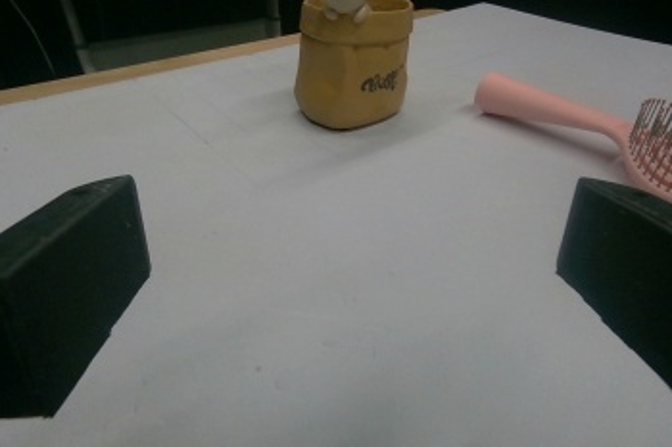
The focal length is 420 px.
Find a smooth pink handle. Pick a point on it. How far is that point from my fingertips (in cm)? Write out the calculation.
Where the fingertips would meet: pixel (351, 199), depth ≈ 10.8 cm
Smooth pink handle: pixel (505, 96), depth ≈ 30.3 cm
Forward = object depth - fingertip depth = 30.3 - 10.8 = 19.5 cm
Right of the fingertips ≈ 12.1 cm
Down from the fingertips ≈ -8.4 cm
Straight-line distance = sqrt(forward^2 + right^2 + down^2) = sqrt(19.5^2 + 12.1^2 + (-8.4)^2) = 24.4 cm
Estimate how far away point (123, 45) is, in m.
1.510
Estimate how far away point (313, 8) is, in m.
0.264
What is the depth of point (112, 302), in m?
0.076
